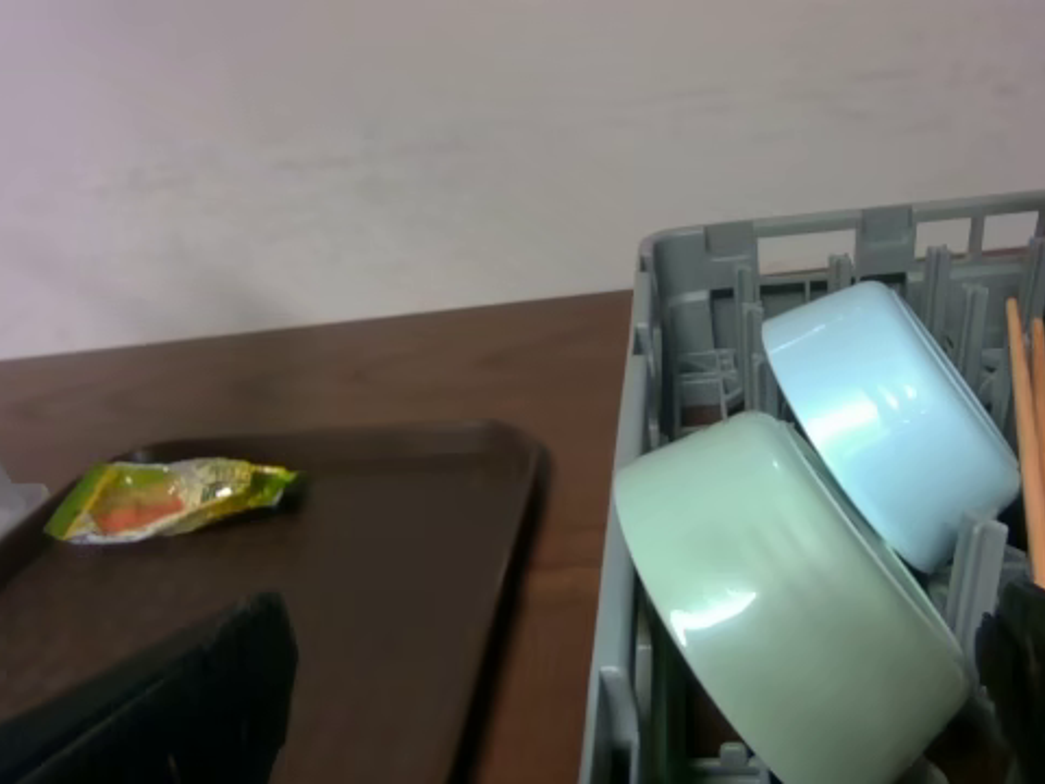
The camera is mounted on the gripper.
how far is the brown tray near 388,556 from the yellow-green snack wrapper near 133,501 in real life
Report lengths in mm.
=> About 170mm
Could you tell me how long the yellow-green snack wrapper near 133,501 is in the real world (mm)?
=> About 132mm
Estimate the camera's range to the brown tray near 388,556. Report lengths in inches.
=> About 14in
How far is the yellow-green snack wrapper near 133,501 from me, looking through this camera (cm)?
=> About 40cm
